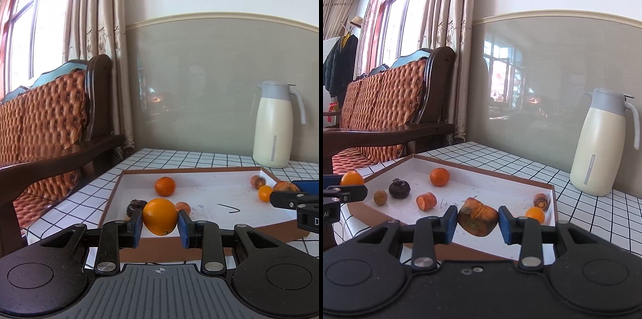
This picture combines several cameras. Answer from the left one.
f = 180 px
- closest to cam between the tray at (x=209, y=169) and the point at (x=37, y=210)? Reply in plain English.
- Of the two, the tray at (x=209, y=169) and the point at (x=37, y=210), the one nearest the camera is the tray at (x=209, y=169).
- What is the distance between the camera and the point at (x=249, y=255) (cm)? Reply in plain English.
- In camera coordinates, the point at (x=249, y=255) has a depth of 6.2 centimeters.
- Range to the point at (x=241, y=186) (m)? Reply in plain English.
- Seen from the camera, the point at (x=241, y=186) lies at a depth of 0.401 meters.
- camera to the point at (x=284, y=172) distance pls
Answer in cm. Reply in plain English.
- In camera coordinates, the point at (x=284, y=172) has a depth of 47.6 centimeters.
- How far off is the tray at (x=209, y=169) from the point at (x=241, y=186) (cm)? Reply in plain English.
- In the real scene, the point at (x=241, y=186) and the tray at (x=209, y=169) are separated by 9.0 centimeters, point to point.
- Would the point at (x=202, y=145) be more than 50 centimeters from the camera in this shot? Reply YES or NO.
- YES
